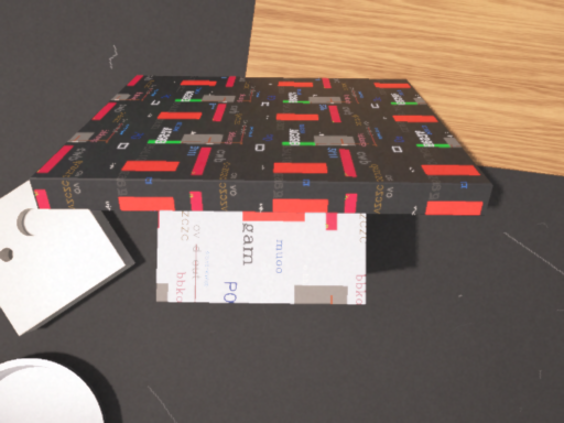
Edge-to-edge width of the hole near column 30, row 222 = 2 cm
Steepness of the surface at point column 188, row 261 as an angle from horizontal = 0°
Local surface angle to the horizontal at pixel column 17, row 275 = 0°
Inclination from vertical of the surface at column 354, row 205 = 56°
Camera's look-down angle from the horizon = 87°
